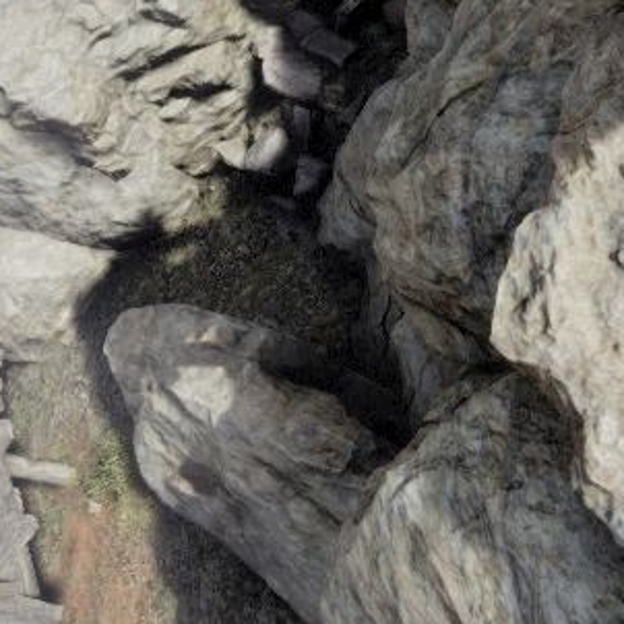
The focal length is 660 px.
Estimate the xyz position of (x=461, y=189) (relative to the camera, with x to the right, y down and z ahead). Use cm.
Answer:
(105, -93, 503)

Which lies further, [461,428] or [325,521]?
[325,521]

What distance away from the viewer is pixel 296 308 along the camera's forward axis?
41.8 feet

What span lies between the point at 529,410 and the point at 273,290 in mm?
9381

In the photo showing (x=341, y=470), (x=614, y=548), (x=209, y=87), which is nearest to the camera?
(x=614, y=548)

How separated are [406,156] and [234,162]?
29.4 feet

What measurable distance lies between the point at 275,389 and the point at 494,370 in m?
4.29

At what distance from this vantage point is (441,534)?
4.15 m

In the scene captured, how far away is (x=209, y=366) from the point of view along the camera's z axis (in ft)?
32.8

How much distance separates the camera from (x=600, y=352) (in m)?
3.21

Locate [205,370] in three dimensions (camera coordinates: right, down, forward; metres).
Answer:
(-1.61, 0.82, 9.99)

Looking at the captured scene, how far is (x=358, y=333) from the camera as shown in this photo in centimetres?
1159

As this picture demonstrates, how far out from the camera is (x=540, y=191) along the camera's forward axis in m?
4.67

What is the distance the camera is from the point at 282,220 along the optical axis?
43.6 ft

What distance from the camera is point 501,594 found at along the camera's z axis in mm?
3943

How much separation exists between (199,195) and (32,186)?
407 centimetres

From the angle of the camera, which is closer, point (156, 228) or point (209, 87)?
point (209, 87)

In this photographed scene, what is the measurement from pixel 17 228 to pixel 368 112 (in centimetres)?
1033

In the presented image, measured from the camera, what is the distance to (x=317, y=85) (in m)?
12.3

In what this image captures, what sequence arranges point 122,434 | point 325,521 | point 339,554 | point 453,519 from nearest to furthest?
point 453,519
point 339,554
point 325,521
point 122,434

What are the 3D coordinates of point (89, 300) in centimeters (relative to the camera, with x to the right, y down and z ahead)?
(-554, -27, 1602)

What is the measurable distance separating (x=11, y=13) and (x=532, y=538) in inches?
551
